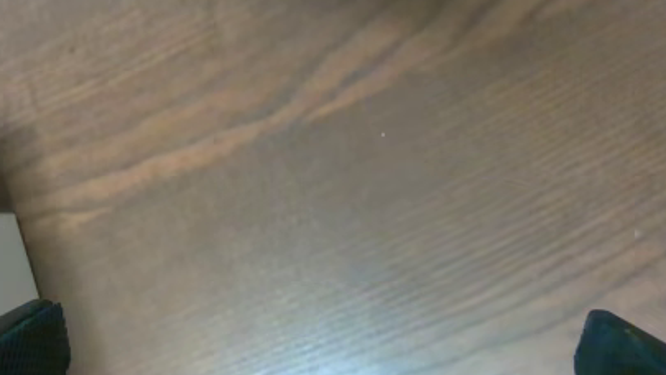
**Question:** Let me know the depth of the surface at column 129, row 175. In metres, please. Roughly is fine. Digits only.
**Answer:** 0.35

**Question:** is the camera less than 0.6 m away from the surface at column 7, row 262
**Answer:** yes

**Question:** i need the depth for the surface at column 502, row 35
In metres, please. Roughly is fine. Digits only.
**Answer:** 0.32

**Question:** Give me the depth of the surface at column 576, row 178. In metres, please. Roughly is fine. Digits only.
**Answer:** 0.31

